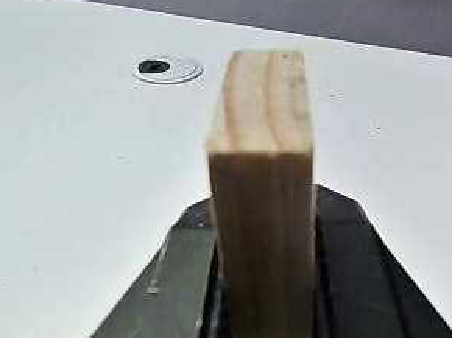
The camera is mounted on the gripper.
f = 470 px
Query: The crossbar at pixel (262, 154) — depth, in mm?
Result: Around 57 millimetres.
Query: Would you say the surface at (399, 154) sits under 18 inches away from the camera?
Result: Yes.
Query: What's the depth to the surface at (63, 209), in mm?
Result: Around 247 millimetres.
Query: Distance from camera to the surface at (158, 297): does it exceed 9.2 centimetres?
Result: No.
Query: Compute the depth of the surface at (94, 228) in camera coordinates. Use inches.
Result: Around 9.2 inches.
